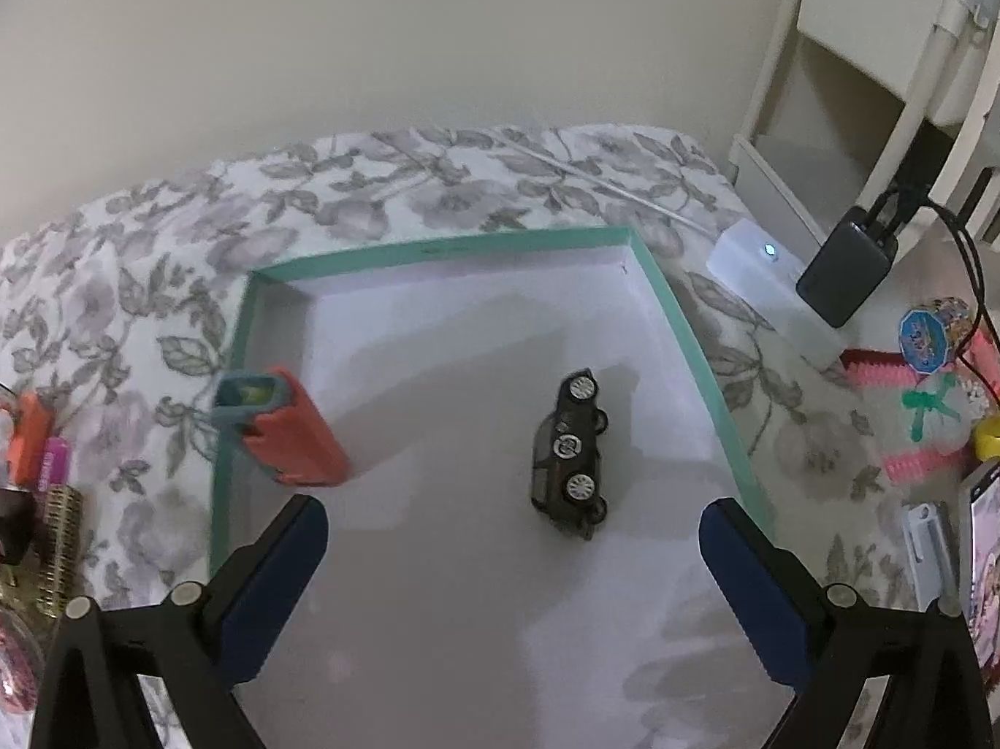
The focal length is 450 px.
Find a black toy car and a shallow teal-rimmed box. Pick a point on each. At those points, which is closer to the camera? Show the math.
Black toy car: pixel (565, 477), depth ≈ 17.1 cm
Shallow teal-rimmed box: pixel (552, 239), depth ≈ 26.1 cm
Comparison: 17.1 < 26.1
Answer: black toy car
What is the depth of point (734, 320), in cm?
26.7
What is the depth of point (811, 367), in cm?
25.2
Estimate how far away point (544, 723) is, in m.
0.140
